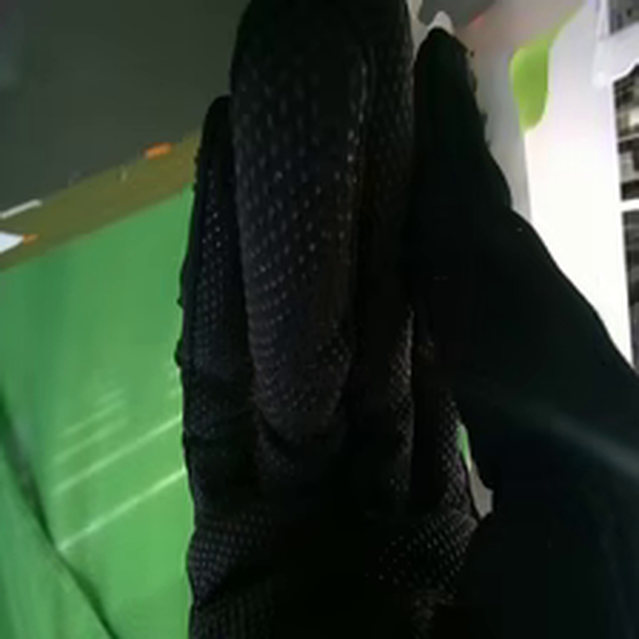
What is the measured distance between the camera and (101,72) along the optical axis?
0.511ft

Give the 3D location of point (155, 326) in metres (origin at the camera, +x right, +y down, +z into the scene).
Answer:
(-0.593, 0.018, 1.137)

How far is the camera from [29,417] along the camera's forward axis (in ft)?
3.455

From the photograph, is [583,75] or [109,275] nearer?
[109,275]

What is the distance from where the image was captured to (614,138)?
242.8 centimetres

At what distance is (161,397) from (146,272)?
256mm

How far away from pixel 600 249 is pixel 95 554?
3.346 metres

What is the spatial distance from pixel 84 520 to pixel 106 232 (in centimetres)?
56.8

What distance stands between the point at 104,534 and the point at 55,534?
0.144m

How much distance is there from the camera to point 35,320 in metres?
1.046

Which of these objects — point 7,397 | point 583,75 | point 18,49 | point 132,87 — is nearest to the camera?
point 18,49

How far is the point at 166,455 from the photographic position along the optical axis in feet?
3.826

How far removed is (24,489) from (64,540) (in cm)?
15.4

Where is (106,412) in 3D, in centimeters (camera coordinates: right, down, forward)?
(-74.7, 18.5, 110.7)

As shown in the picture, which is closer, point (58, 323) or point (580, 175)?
point (58, 323)

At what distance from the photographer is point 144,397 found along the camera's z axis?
3.730ft

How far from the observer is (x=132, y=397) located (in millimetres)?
1127

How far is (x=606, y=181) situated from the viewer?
8.071 feet

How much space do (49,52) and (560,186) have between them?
299.8 centimetres

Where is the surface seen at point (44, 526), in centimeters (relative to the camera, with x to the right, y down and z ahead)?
(-93.9, 39.6, 107.7)

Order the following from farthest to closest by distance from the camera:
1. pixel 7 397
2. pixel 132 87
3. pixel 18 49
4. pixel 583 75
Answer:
pixel 583 75 → pixel 7 397 → pixel 132 87 → pixel 18 49

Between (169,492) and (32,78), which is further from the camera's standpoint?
(169,492)

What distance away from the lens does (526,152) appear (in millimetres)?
2356
